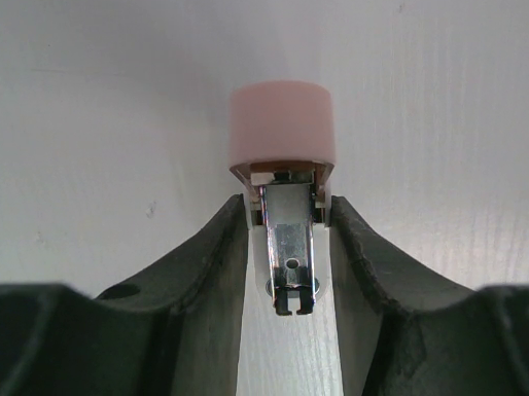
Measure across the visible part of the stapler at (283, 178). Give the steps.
Physical span ≈ 7.7 cm
Opposite edges: (283, 81), (283, 315)
Span in pixels = 315 − 81 = 234 px
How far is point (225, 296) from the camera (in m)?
0.092
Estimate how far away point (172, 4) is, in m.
0.152
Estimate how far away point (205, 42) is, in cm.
15.7
